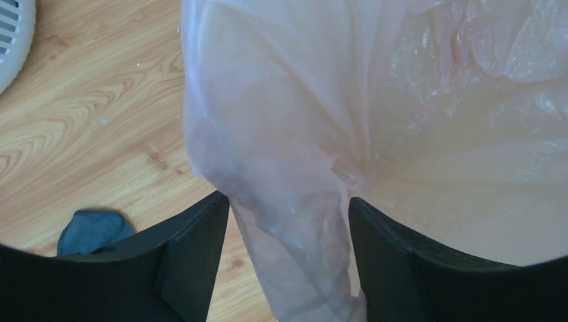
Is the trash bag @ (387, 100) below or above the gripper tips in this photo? above
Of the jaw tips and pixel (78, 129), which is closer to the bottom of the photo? the jaw tips
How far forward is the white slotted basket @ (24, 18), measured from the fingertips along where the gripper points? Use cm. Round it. about 22 cm
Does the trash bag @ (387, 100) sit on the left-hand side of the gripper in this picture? no
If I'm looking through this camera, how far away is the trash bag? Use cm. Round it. about 31 cm
